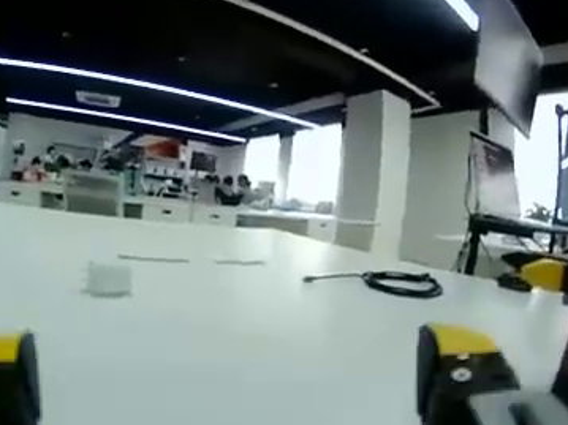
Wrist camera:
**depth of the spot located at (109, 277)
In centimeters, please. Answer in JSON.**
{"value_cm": 34}

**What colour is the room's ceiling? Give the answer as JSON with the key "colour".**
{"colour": "black"}

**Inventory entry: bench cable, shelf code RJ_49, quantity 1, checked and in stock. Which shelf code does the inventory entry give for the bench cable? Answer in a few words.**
Shelf code RJ_49

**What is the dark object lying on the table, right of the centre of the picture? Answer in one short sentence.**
It is a coiled cable.

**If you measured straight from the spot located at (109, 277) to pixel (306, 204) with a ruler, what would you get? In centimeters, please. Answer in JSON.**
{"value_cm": 551}

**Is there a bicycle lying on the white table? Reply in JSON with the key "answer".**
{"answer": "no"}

